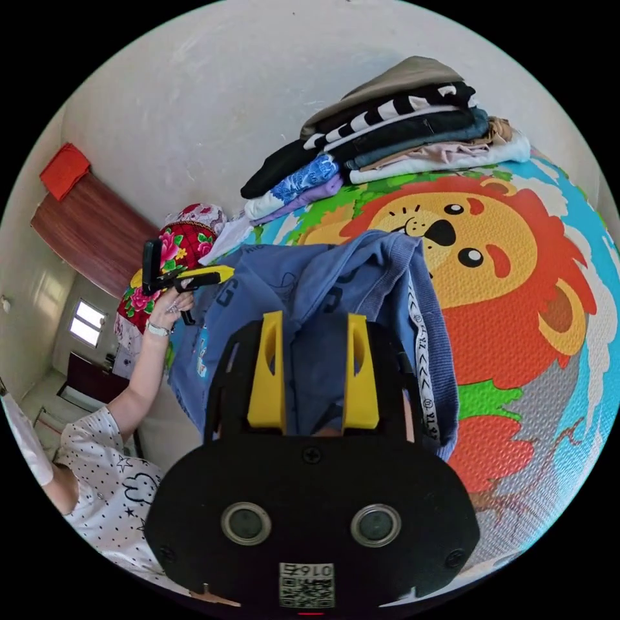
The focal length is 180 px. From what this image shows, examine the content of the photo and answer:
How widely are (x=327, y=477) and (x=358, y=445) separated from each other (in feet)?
0.045

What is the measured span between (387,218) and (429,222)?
7.2cm

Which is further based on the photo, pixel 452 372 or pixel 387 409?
pixel 452 372

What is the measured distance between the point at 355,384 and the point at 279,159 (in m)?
0.630

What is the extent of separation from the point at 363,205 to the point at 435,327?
284mm

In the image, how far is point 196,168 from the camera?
0.655 meters

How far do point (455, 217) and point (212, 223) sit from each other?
1.081m

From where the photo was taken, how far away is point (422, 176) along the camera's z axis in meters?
0.265

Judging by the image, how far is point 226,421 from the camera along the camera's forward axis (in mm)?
57

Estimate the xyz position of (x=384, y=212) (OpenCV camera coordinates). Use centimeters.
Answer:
(12.3, -17.6, 26.9)

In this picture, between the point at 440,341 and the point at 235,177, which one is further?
the point at 235,177

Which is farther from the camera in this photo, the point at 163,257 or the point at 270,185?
the point at 163,257

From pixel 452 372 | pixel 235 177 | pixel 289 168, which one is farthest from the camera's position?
pixel 235 177

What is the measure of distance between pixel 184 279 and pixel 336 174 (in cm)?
41.7

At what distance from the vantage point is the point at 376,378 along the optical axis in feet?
0.241

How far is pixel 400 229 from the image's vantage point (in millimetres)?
230

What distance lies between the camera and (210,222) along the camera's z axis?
0.846 m

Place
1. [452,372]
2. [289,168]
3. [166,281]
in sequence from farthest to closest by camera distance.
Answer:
1. [289,168]
2. [166,281]
3. [452,372]

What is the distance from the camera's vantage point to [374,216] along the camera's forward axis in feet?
0.915

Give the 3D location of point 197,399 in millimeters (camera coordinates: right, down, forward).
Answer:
(-254, 186, 330)

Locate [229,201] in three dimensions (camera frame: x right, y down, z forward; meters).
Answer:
(-0.477, -0.655, 0.865)

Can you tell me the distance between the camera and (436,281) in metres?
0.167

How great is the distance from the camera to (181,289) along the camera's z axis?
281 mm
